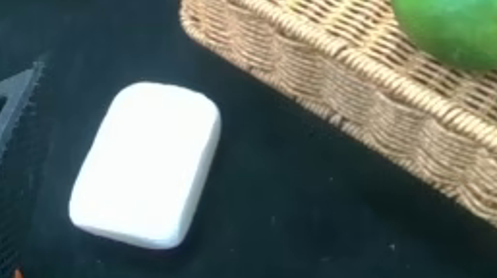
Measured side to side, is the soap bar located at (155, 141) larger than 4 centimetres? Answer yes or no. Yes.
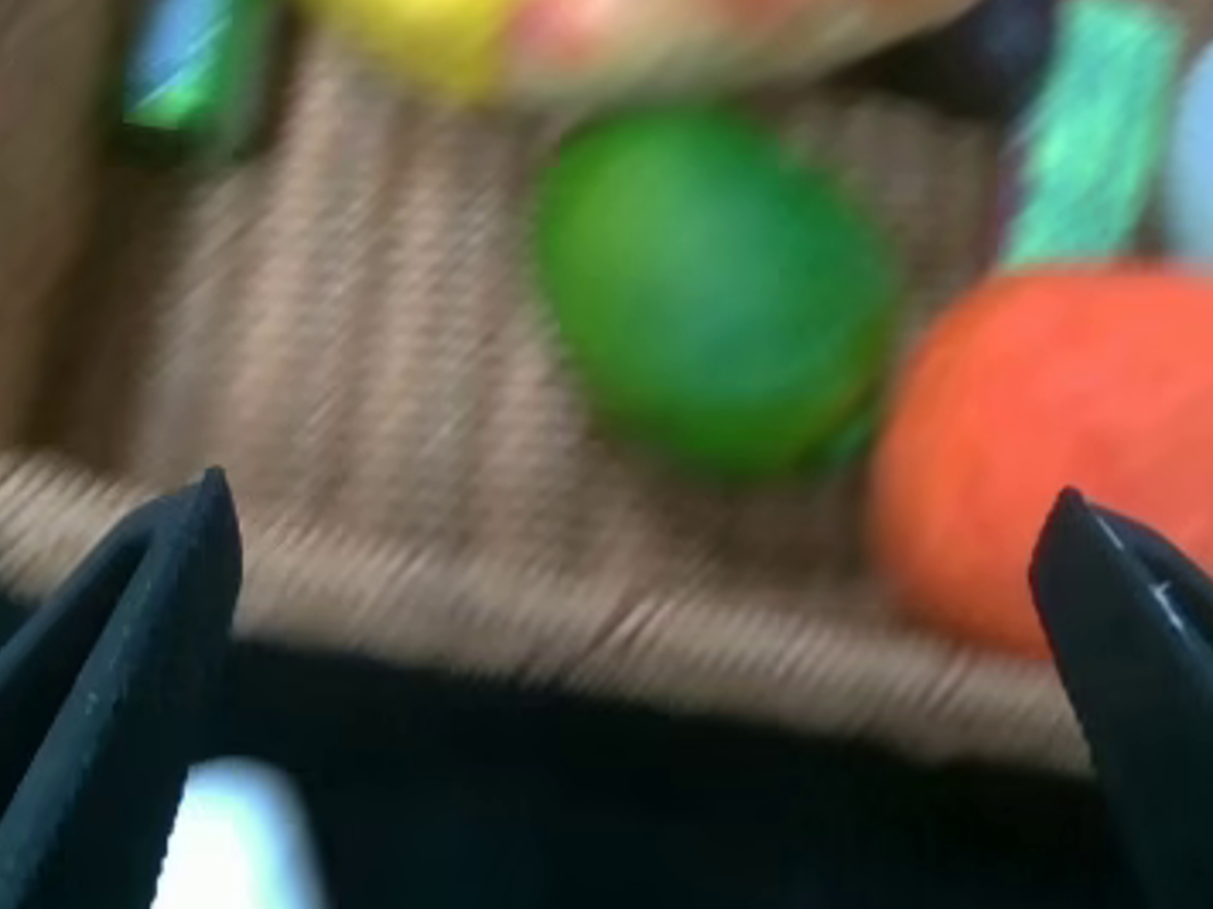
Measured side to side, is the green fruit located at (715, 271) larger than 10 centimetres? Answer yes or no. No.
